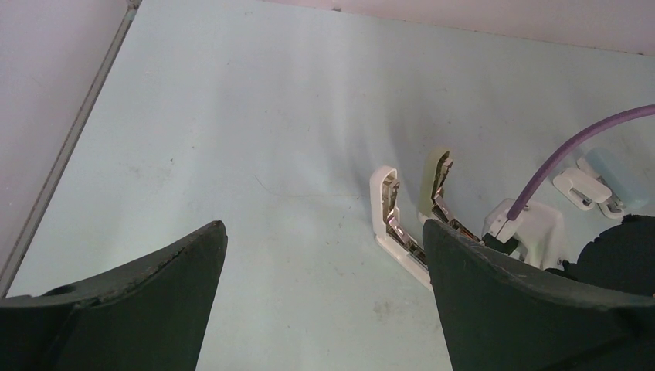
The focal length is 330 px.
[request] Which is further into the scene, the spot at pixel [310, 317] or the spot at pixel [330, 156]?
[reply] The spot at pixel [330, 156]
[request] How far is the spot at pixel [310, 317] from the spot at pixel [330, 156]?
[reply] 0.213 m
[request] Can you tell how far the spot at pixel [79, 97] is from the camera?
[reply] 0.487 m
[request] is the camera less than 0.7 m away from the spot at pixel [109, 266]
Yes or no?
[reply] Yes
